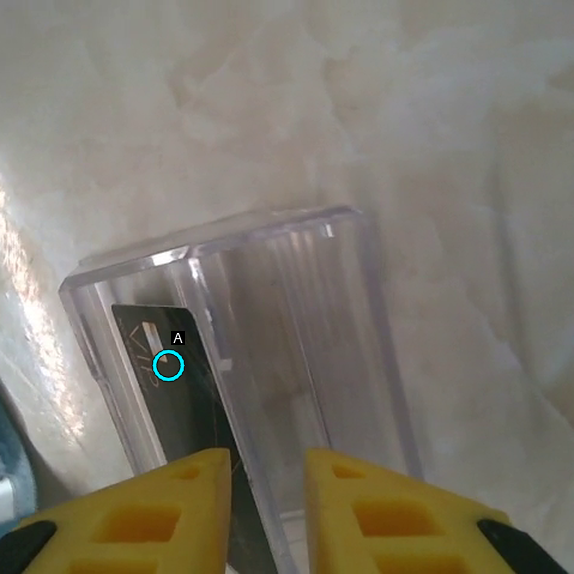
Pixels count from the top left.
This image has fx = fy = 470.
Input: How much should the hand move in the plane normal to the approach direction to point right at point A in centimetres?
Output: 2.6 cm left, 0.2 cm up.
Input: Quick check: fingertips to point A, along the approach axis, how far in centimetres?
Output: ~3.4 cm.
